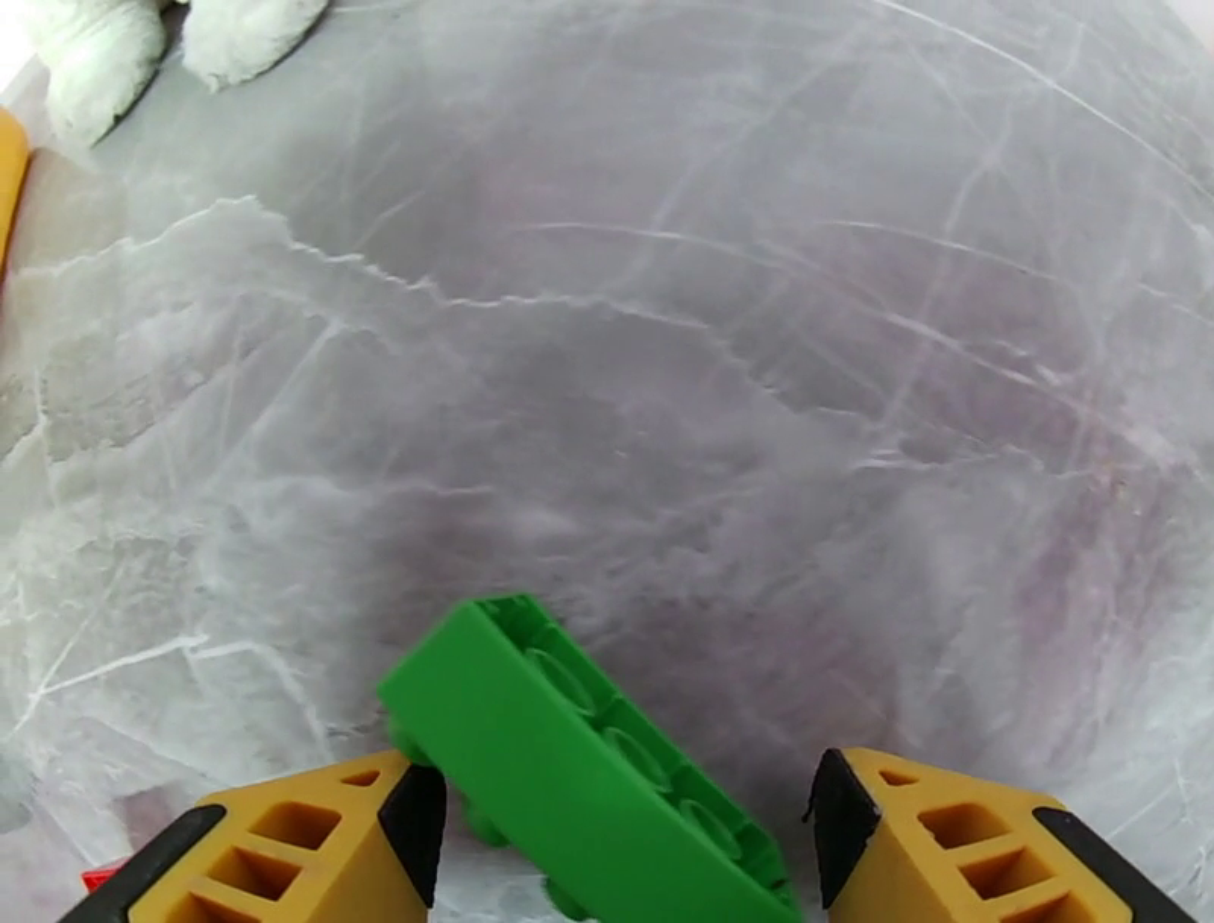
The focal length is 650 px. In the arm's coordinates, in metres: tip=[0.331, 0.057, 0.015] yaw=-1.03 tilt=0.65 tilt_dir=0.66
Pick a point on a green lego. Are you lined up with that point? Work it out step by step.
Green lego: pixel (559, 764)
Going straight down, the gripper lands at: (636, 784)
Error right in the picture ≈ -0.008 m
Error up in the picture ≈ 0.010 m
Picture right, in the arm's axes = (cos(yaw), sin(yaw)) = (cos(-1.03), sin(-1.03)) = (0.515, -0.857)
Picture up, in the arm's axes = (-sin(yaw), cos(yaw)) = (0.857, 0.515)
Move = error right × picture right + error up × picture up = -0.008 × (0.515, -0.857) + 0.010 × (0.857, 0.515) = (0.004, 0.012) m
Target = tip + move = (0.331, 0.057) + (0.004, 0.012) = (0.335, 0.069) m
Distance to move = √(0.004² + 0.012²) = 0.013 m
Lined up (within 0.02 m)? 0.013 < 0.02, so yes
